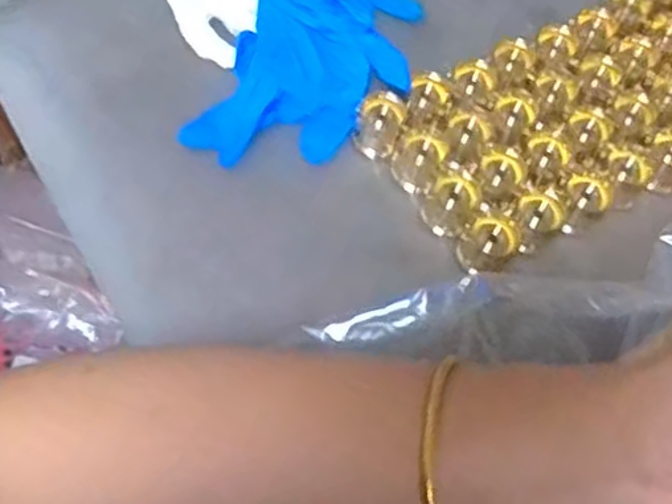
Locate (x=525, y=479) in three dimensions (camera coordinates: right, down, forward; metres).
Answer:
(0.062, 0.072, 0.282)

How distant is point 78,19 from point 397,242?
0.25m

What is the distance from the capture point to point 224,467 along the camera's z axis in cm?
26.9

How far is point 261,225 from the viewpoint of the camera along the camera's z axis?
1.544 ft

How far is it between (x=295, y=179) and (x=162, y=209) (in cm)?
7.8

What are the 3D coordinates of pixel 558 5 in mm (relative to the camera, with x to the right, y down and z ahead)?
(164, -181, 577)

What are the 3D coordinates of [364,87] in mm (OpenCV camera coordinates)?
(17, -101, 487)

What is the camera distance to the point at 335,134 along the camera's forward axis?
0.48m

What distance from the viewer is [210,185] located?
474 millimetres

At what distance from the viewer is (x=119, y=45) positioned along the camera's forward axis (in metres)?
0.50

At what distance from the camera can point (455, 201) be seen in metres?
0.46

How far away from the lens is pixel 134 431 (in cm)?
26.1

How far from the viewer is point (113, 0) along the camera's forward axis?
51.3 centimetres

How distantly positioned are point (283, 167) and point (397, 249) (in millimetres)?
82

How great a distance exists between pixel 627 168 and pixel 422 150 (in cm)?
12.1

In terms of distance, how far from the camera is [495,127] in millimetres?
486
